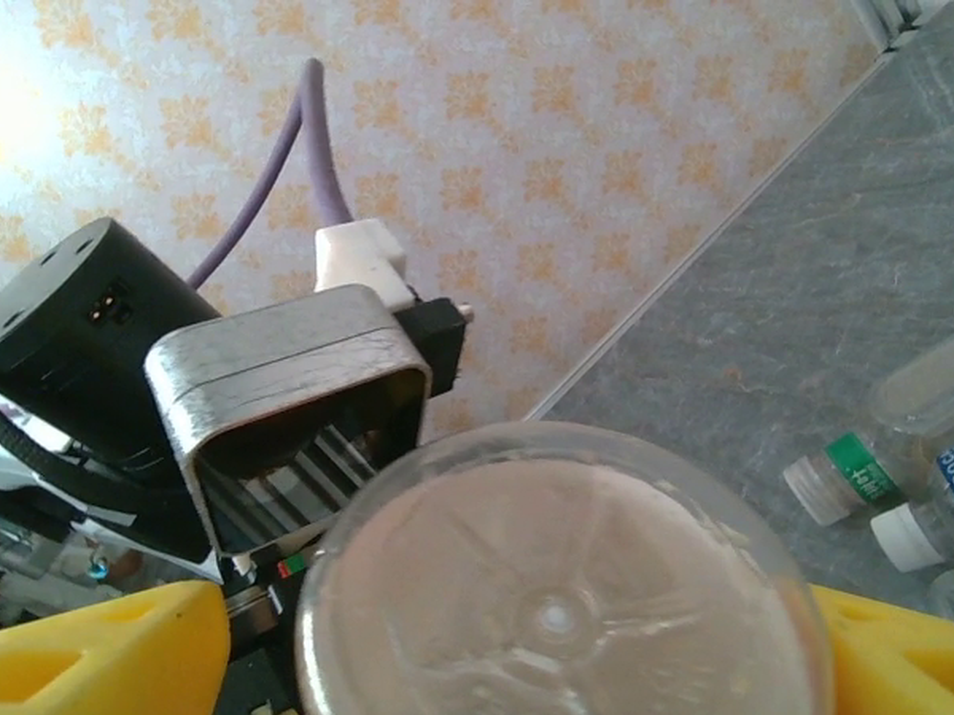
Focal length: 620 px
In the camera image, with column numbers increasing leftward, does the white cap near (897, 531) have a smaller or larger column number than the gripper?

Smaller.

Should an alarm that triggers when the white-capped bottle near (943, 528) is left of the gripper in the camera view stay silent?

Yes.

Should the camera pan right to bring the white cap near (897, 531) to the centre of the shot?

Yes.

